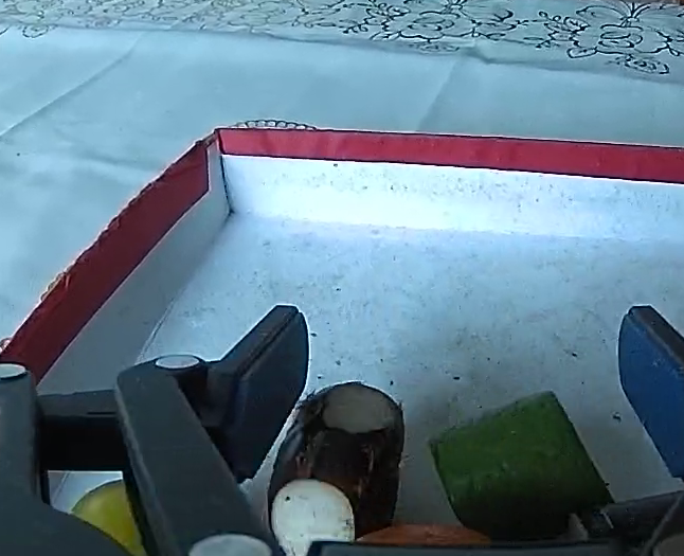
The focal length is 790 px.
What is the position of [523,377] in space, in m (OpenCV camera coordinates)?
(0.050, 0.029, 0.220)

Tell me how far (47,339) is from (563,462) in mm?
136

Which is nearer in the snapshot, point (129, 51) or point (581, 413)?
point (581, 413)

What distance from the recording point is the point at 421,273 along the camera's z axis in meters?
0.262

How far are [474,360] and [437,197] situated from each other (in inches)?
2.77

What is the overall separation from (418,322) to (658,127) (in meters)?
0.181

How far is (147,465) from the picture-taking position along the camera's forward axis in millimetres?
84

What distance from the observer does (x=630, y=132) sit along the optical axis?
0.346 metres

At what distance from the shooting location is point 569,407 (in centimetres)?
20.9

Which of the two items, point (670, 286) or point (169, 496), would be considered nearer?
point (169, 496)

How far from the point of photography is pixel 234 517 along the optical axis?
7.3 centimetres

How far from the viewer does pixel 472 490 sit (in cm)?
16.3

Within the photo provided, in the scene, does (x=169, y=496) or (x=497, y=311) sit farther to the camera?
(x=497, y=311)

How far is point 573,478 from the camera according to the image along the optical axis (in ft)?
0.524

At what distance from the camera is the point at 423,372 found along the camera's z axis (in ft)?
0.742

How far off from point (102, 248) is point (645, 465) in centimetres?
16.3

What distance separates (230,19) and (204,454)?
1.571 feet

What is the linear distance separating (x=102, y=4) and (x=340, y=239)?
1.304 ft

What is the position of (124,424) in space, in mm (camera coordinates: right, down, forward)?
(-27, 19, 96)

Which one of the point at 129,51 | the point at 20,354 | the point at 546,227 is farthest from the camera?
the point at 129,51

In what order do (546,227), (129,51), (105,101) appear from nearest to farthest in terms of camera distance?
(546,227), (105,101), (129,51)

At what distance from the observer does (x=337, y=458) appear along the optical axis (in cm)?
15.3

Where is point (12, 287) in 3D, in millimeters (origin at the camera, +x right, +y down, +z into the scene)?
(-120, 7, 272)
